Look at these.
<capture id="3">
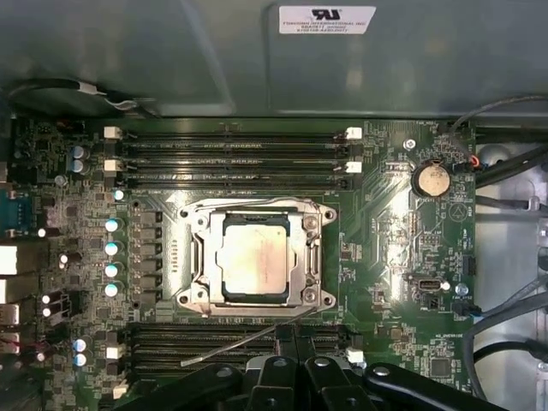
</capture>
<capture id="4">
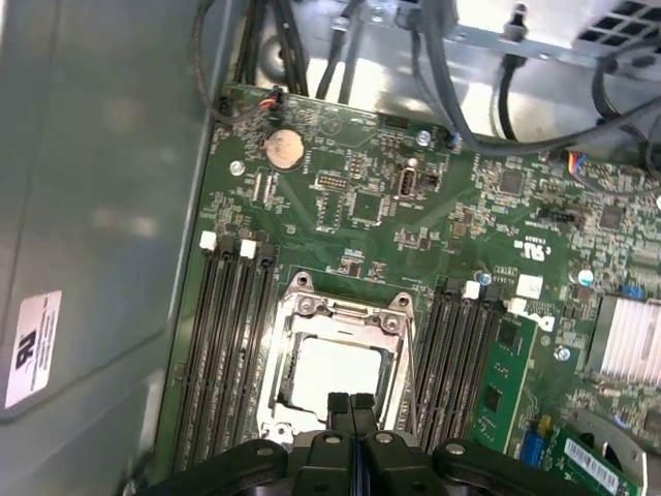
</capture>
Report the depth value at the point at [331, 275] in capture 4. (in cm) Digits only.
22.2
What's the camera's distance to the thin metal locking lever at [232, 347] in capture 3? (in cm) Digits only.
21.9
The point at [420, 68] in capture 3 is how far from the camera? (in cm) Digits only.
14.8
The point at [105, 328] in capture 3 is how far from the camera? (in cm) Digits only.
22.2
